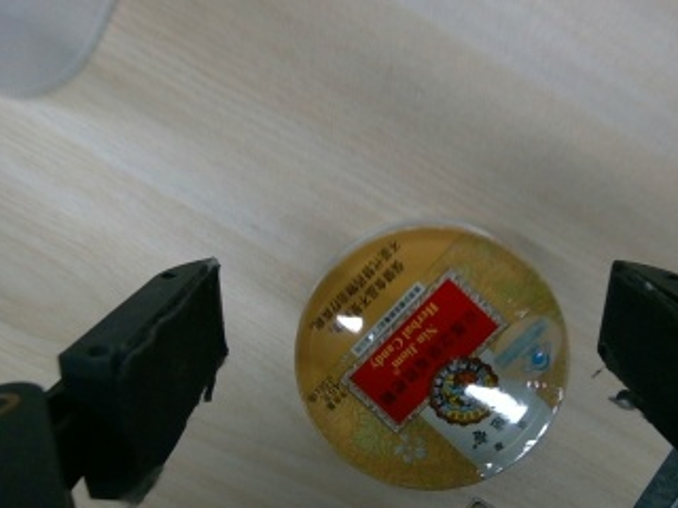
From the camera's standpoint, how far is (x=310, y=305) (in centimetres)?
11.7

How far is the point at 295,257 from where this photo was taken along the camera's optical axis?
0.140 metres

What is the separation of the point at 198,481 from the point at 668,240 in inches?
6.42

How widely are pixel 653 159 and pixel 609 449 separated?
0.089 meters

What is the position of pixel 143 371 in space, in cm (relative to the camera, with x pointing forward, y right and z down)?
(6.8, -2.8, 1.7)

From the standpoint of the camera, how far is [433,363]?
0.116 meters

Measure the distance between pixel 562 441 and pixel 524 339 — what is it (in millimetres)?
50

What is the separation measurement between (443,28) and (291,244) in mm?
77

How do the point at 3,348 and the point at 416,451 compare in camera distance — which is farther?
the point at 3,348

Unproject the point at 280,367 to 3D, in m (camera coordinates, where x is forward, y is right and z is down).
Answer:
(0.144, -0.018, 0.035)

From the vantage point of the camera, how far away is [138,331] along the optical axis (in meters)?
0.070

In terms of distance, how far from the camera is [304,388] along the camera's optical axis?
0.391ft

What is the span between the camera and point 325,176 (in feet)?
0.450

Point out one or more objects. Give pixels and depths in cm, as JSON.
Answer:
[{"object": "round gold tin", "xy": [433, 354], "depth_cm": 11.5}]

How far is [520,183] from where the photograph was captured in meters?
0.132

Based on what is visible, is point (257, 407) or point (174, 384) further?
point (257, 407)

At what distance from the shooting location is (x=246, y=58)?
13.6 centimetres

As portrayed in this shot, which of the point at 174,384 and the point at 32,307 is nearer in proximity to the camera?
the point at 174,384
